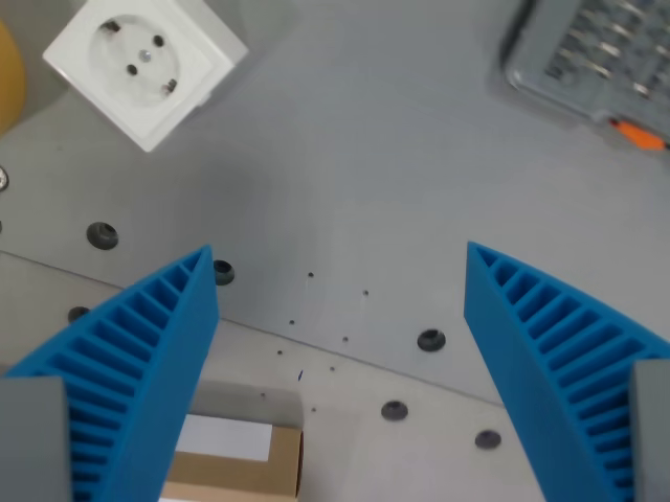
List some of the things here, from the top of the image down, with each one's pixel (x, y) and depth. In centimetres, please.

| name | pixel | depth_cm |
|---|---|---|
| gray plastic case | [600, 61] | 31.4 |
| white power socket | [146, 65] | 29.8 |
| yellow round object | [13, 78] | 31.9 |
| brown cardboard box | [192, 477] | 38.2 |

